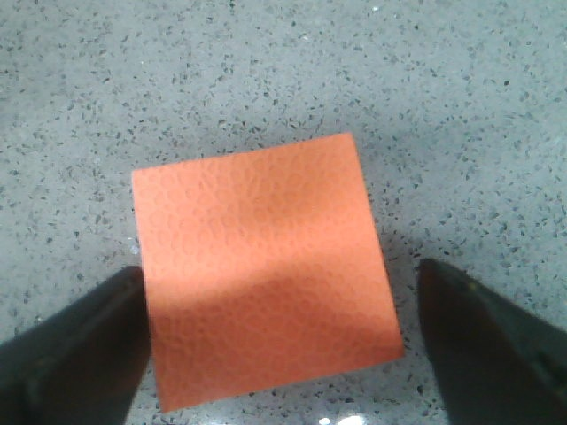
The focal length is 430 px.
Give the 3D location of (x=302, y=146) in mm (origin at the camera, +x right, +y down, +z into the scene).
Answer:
(5, -12, 116)

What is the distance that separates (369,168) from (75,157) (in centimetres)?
12.1

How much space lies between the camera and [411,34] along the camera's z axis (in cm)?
19.3

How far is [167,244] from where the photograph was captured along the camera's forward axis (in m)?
0.108

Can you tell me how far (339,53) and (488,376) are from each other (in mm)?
146

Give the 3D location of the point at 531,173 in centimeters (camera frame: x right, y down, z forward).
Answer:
(10.0, -0.8, 17.7)

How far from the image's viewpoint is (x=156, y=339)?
0.103 metres

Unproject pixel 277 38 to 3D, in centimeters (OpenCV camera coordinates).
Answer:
(-0.3, -6.8, 19.3)

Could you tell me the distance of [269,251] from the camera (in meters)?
0.110

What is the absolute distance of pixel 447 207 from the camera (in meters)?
0.173

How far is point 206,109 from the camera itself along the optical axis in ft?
0.606

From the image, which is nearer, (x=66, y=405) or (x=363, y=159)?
(x=66, y=405)

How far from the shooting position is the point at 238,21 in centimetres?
19.5

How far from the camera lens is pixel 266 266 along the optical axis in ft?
0.357

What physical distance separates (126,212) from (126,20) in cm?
8.7

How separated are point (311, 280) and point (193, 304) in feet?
0.097

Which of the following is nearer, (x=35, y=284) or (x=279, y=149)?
(x=279, y=149)

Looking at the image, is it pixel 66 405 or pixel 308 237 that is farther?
pixel 308 237

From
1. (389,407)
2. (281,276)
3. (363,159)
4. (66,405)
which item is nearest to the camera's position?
(66,405)

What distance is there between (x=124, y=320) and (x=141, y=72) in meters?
0.128

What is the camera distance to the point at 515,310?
7.9 cm

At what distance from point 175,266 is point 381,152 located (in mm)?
104

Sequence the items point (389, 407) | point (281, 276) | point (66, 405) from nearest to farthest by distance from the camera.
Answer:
point (66, 405), point (281, 276), point (389, 407)
